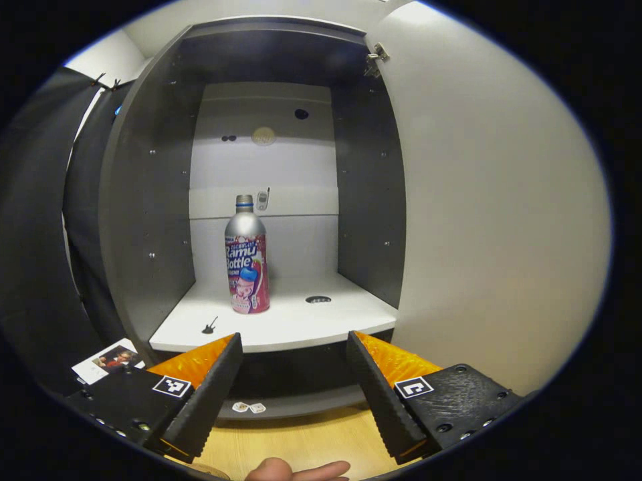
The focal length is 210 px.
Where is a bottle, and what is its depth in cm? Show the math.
Location: (245, 228)
Edge pixels: (226, 255), (265, 253)
Apparent size = √((265 − 226)² + (255 − 253)²) = 39 px
Actual size ≈ 5.7 cm
Depth = focal length × actual size / apparent size = 210 × 5.7 / 39 = 30.7 cm
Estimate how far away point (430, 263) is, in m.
0.223
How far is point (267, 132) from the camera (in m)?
0.449
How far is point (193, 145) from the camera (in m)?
0.409
